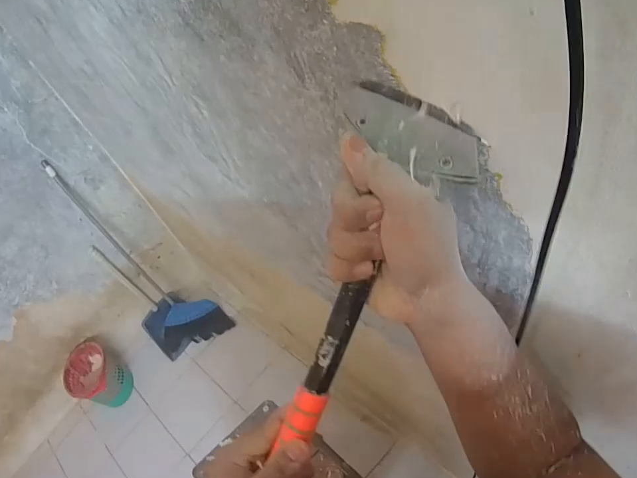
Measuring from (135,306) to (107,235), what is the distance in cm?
40.9

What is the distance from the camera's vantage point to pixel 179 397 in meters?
1.60

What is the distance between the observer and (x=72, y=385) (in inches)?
61.01

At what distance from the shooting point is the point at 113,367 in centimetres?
162.0

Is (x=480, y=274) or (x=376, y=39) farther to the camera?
(x=480, y=274)

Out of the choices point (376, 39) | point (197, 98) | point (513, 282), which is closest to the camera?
point (376, 39)

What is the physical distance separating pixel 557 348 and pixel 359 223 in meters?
0.23

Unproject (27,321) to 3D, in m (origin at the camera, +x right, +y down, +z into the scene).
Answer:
(-1.220, 0.301, 1.381)

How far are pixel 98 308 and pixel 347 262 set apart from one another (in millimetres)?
1727

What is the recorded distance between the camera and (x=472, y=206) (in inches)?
11.12

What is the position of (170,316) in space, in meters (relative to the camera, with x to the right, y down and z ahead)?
(-0.669, 0.338, 1.742)

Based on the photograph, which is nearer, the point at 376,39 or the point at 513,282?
the point at 376,39

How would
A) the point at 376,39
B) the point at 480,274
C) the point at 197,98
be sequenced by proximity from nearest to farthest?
the point at 376,39, the point at 480,274, the point at 197,98

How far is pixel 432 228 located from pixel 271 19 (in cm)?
19.0

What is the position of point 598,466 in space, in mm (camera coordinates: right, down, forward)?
(231, 162, 230)

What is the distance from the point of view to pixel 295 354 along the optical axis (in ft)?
5.32

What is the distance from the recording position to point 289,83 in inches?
12.97

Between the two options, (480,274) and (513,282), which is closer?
(513,282)

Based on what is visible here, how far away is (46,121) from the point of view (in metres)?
1.17

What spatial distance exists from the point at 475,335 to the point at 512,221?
0.272 feet

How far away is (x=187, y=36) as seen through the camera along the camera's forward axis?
14.36 inches

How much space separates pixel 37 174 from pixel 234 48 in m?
1.28

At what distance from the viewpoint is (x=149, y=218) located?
1.63m
